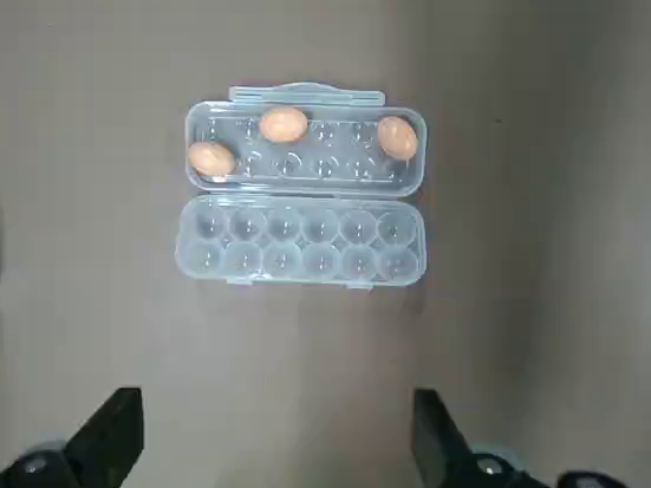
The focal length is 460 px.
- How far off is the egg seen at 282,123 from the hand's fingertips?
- The separation between the fingertips and the egg seen at 282,123 measures 17.7 inches.
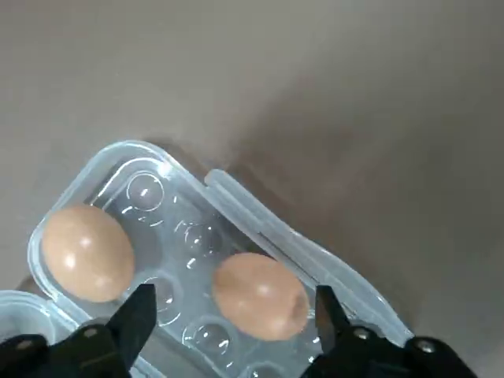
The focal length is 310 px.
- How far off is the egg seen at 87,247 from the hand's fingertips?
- The separation between the fingertips and the egg seen at 87,247 measures 3.2 inches.
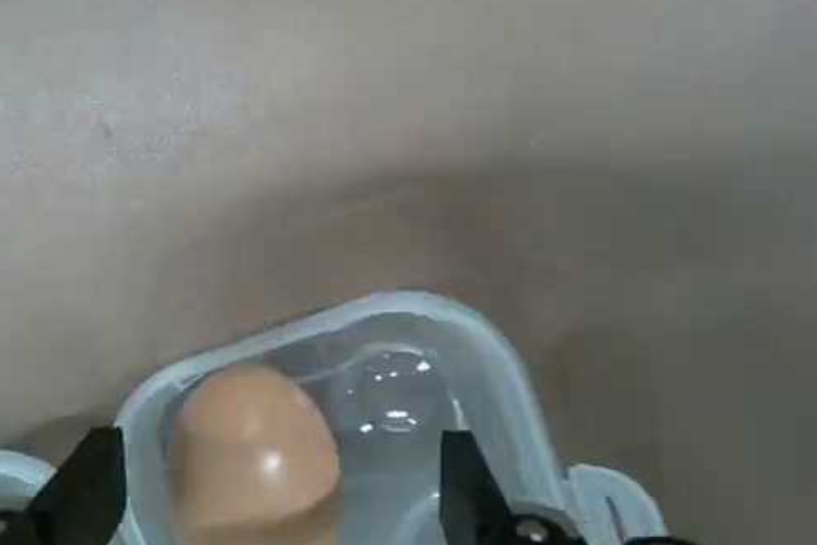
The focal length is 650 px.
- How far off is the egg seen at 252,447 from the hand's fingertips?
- The separation between the fingertips and the egg seen at 252,447 measures 0.5 inches.
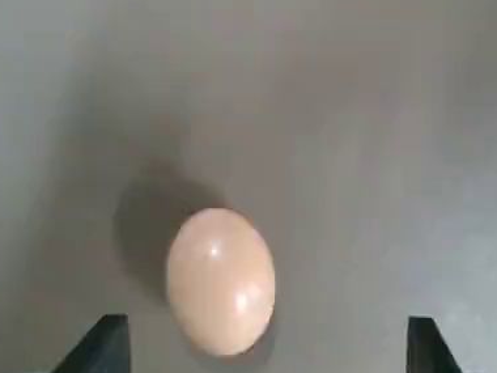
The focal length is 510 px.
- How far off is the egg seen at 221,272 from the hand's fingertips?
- The separation between the fingertips and the egg seen at 221,272 measures 1.0 inches.
